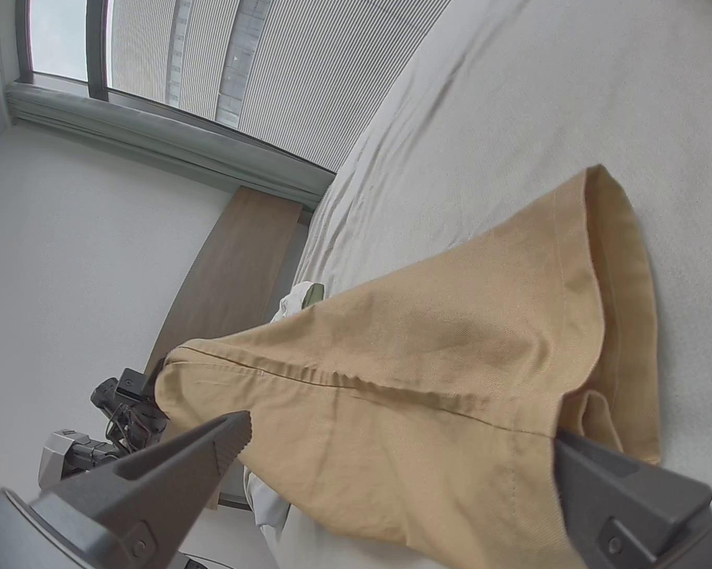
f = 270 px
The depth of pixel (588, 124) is 4.5 inches.
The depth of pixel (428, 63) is 20.7 inches.
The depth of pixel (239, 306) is 44.9 inches.
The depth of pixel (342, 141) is 51.6 inches.
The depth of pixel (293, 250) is 54.5 inches.
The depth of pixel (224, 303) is 44.1 inches.
